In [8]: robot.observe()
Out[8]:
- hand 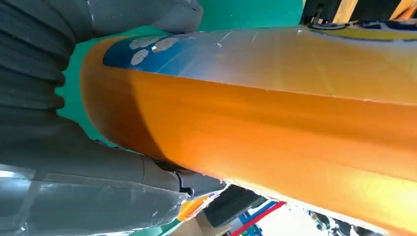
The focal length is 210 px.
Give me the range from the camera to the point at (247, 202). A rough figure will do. 74 centimeters
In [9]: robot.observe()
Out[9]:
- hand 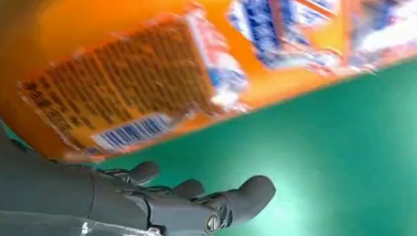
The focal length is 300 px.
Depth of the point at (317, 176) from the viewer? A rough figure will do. 26 centimeters
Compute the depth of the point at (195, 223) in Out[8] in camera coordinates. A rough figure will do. 85 centimeters
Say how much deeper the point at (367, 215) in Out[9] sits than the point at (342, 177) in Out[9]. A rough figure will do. 4 centimeters
